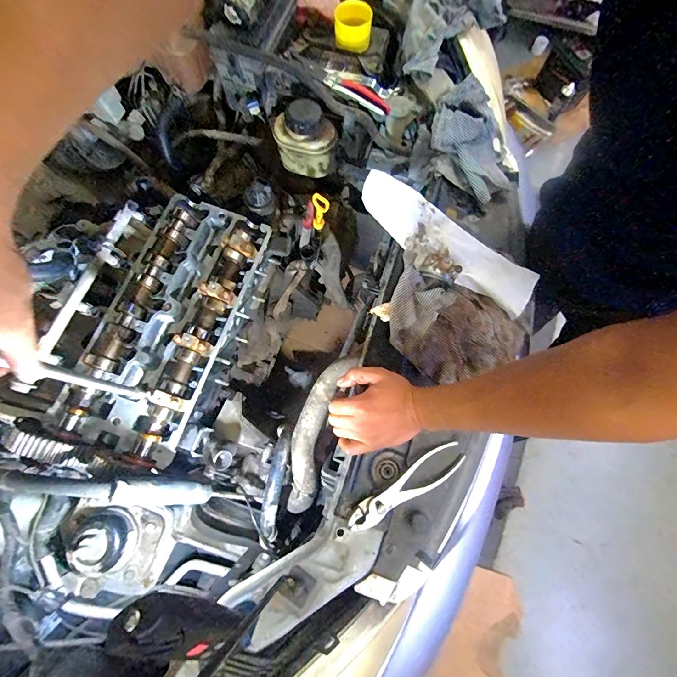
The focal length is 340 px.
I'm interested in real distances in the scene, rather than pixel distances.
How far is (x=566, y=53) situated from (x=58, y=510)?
2.477m

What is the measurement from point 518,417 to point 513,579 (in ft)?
3.852

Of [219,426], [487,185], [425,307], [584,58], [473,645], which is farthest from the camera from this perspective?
[584,58]

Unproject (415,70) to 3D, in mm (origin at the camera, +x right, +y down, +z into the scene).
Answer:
(144, -496, 636)

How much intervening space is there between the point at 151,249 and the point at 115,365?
0.673 ft

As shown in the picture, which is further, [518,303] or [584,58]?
[584,58]

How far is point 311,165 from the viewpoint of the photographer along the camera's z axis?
664mm

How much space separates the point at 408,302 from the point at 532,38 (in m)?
1.980

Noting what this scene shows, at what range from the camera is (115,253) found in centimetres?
59.2

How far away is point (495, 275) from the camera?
0.568 meters

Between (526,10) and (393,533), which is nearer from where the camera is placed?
(393,533)

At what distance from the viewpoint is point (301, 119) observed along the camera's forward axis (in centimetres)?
60.5

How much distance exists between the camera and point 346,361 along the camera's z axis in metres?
0.562

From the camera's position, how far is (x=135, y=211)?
604mm

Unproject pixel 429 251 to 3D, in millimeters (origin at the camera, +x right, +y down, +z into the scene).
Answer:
(151, -145, 573)

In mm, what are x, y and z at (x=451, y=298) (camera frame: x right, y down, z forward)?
(174, -62, 528)

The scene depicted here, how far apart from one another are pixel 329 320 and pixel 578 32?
1.784 m

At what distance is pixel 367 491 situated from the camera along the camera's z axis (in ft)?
1.589

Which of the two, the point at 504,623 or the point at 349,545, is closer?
the point at 349,545

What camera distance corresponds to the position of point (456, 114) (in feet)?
1.890

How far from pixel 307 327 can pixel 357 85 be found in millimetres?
812

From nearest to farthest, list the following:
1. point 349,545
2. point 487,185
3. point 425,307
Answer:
point 349,545
point 425,307
point 487,185

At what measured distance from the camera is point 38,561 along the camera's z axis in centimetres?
55.2
